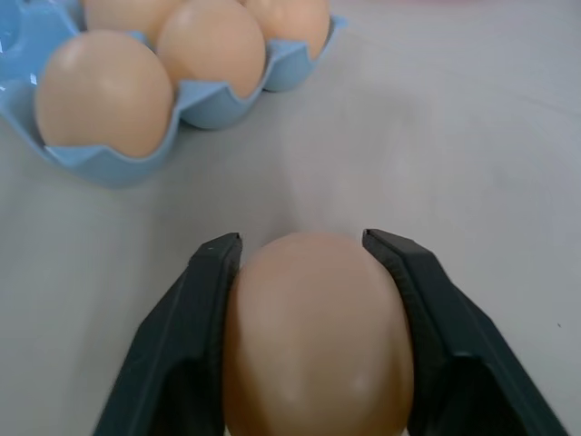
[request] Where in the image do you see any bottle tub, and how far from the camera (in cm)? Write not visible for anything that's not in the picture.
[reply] not visible
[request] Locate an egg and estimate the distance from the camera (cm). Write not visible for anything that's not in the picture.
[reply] (313, 336), 6.2 centimetres
